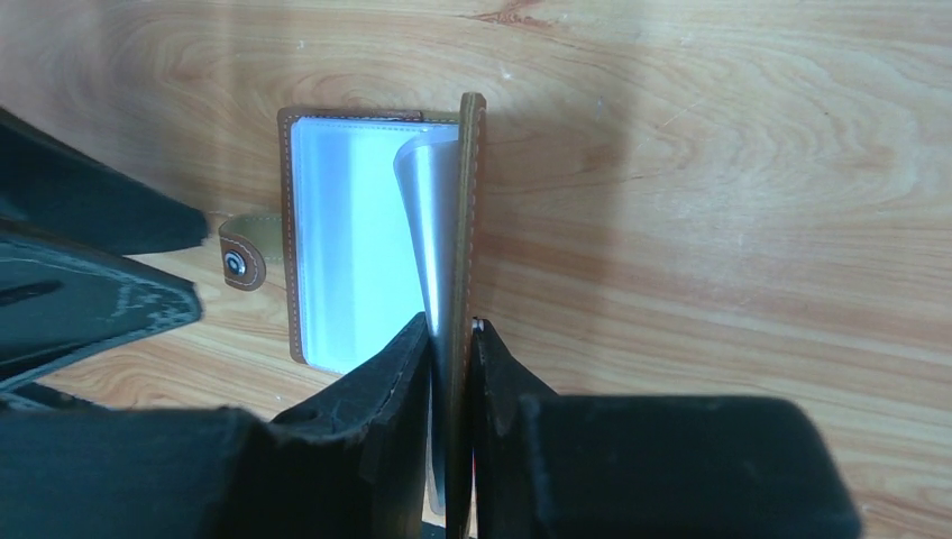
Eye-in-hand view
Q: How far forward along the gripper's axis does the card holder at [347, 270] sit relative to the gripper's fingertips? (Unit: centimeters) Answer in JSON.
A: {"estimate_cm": 3.0}
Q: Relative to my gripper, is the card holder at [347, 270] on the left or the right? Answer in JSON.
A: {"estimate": "left"}
